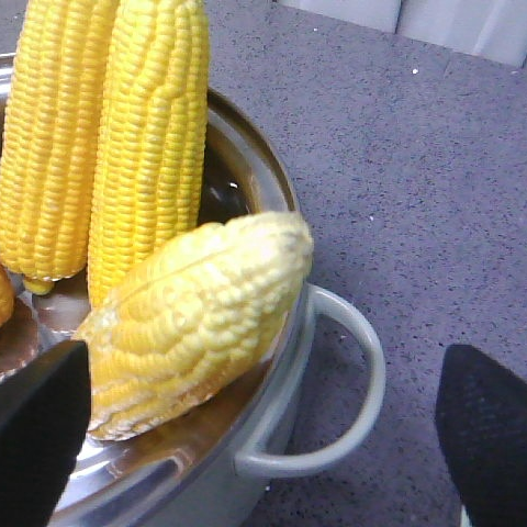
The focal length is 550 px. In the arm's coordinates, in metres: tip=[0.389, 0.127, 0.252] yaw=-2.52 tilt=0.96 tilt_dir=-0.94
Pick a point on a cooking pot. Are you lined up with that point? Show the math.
Cooking pot: at (200, 469)
Spot straight below the gripper: (267, 465)
Gap right in the picture: about -0.021 m
Gap up in the picture: about -0.003 m
Picture right, in the arm's axes = (cos(yaw), sin(yaw)) = (cos(-2.52), sin(-2.52)) = (-0.813, -0.582)
Picture up, in the arm's axes = (-sin(yaw), cos(yaw)) = (0.582, -0.813)
Move = gap right * picture right + gap up * picture up = -0.021 * (-0.813, -0.582) + (-0.003) * (0.582, -0.813) = (0.015, 0.015) m
New position = tip + move = (0.389, 0.127) + (0.015, 0.015) = (0.404, 0.142) m
Length of the move = sqrt(0.015^2 + 0.015^2) = 0.021 m
Lined up (within 0.02 m)? 0.021 >= 0.02, so no
